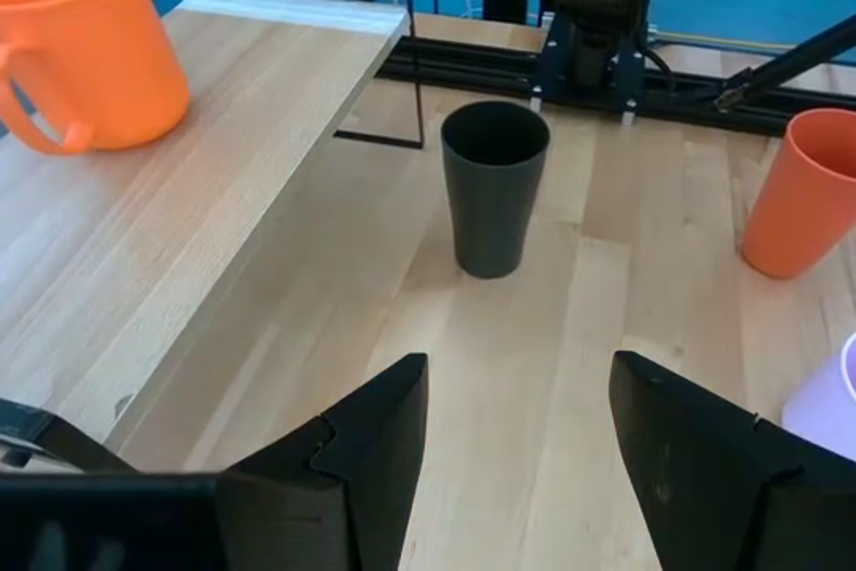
**Would the orange mug @ [83, 49] sit on the left once the photo is rotated through 180 degrees?**
No.

**If the black cup @ [495, 135] and the orange mug @ [83, 49] traded places in a tray, with the black cup @ [495, 135] moving to where the orange mug @ [83, 49] is, which way in the image would the black cup @ [495, 135] move, right or left?**
Left.

**If the lens is focused on the orange mug @ [83, 49], should I tell the photographer to turn the focus nearer or farther to sharpen the black cup @ [495, 135]?**
Farther.

**Sorting items by how far they are from the camera, farthest first, does the black cup @ [495, 135] come after the orange mug @ [83, 49]?**
No.

